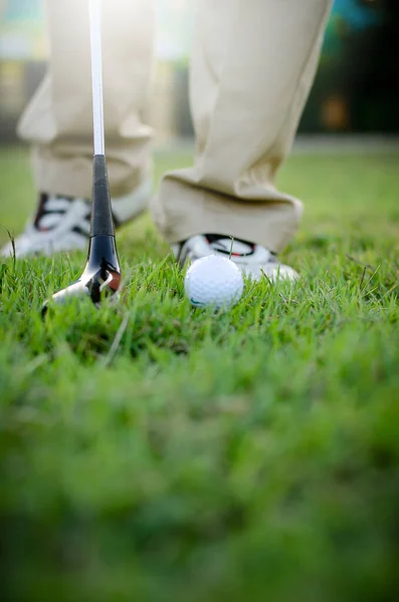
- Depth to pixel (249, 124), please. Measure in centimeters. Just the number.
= 81.8
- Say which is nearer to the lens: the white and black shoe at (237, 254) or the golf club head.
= golf club head
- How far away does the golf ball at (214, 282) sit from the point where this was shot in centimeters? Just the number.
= 67.7
